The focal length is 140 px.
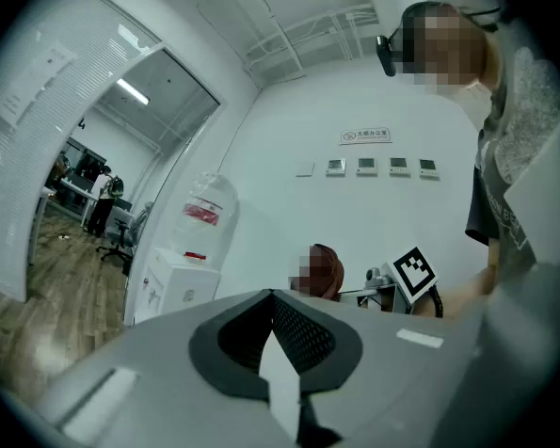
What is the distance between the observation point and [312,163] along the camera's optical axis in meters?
0.68

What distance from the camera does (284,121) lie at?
3.128 feet

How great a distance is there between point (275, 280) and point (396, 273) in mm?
468

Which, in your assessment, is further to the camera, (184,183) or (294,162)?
(184,183)

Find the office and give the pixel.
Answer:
(102, 195)

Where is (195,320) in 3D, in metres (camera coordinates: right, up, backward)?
(-0.044, -0.052, -0.060)

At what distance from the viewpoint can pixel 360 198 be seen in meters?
0.52

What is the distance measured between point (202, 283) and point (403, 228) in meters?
0.85

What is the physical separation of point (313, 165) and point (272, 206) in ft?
0.97

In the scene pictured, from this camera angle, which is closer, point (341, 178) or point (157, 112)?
point (341, 178)

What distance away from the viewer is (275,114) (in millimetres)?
1071

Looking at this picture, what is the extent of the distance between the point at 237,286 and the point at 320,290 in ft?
1.85

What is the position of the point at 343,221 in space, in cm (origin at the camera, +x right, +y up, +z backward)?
(23.9, 0.9, -51.9)

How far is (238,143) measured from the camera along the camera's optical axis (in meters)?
1.15

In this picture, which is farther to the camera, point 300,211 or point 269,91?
point 269,91

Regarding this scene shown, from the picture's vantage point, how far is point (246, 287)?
1.994 feet

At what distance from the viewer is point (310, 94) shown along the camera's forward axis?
0.97m

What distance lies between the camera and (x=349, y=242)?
48.3cm
